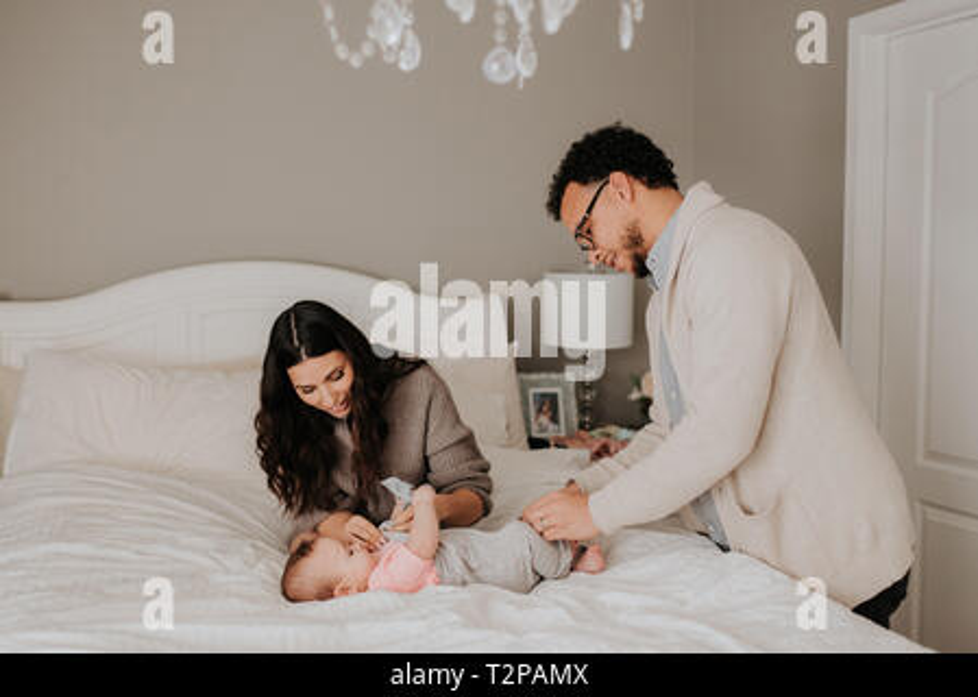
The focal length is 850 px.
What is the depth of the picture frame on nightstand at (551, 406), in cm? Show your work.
Opposite edges: (547, 372), (547, 439)
Actual span: about 24.7 cm
Apparent span = 439 - 372 = 67 px
Distance = focal length * actual span / apparent span = 850 * 24.7 / 67 = 313.4 cm
